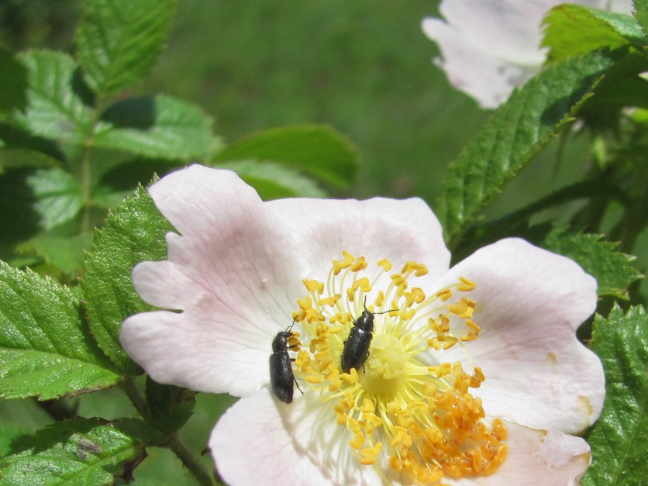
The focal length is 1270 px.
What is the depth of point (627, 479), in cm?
12.9
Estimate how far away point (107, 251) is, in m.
0.123
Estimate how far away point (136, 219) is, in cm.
12.5
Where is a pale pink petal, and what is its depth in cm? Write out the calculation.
Position in the image: (532, 336)
Opposite edges: (508, 239), (560, 429)
Size in pixels = √((560 - 508)² + (429 - 239)²) = 197 px
Actual size ≈ 2.1 cm
Distance = focal length · actual size / size in pixels = 1270 · 2.1 / 197 = 13.5 cm
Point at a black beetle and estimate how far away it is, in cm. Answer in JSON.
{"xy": [282, 367], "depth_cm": 13.2}
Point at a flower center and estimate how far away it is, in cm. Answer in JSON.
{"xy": [397, 377], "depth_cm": 14.8}
